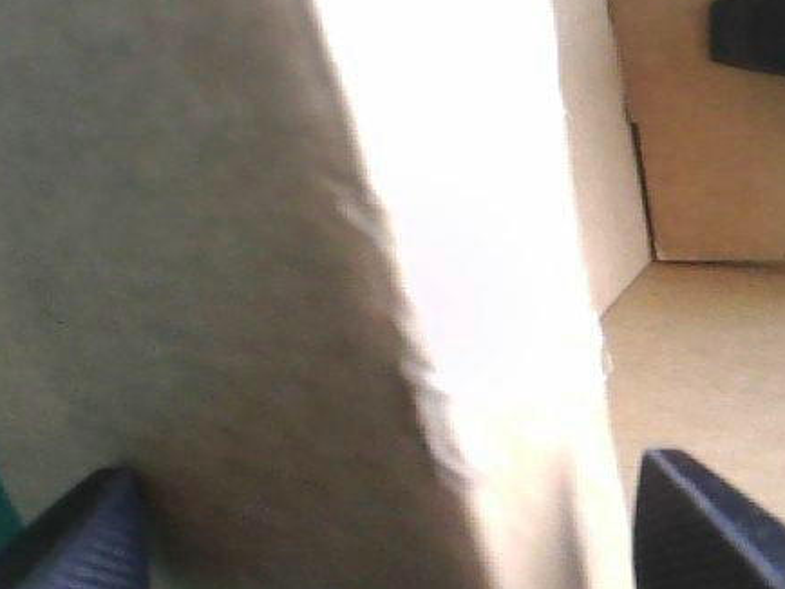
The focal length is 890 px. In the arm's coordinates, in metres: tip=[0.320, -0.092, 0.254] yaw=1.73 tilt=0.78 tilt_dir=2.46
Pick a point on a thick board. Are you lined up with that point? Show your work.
Thick board: at (261, 262)
Going straight down, the gripper lands at: (391, 524)
Error right in the picture ≈ -0.030 m
Error up in the picture ≈ 0.031 m
Picture right, in the arm's axes = (cos(yaw), sin(yaw)) = (cos(1.73), sin(1.73)) = (-0.159, 0.987)
Picture up, in the arm's axes = (-sin(yaw), cos(yaw)) = (-0.987, -0.159)
Move = error right × picture right + error up × picture up = -0.030 × (-0.159, 0.987) + 0.031 × (-0.987, -0.159) = (-0.026, -0.035) m
Goal = tip + move = (0.320, -0.092) + (-0.026, -0.035) = (0.294, -0.127) m
Length of the move = √((-0.026)² + (-0.035)²) = 0.044 m
Lined up (within 0.02 m)? 0.044 ≥ 0.02, so no
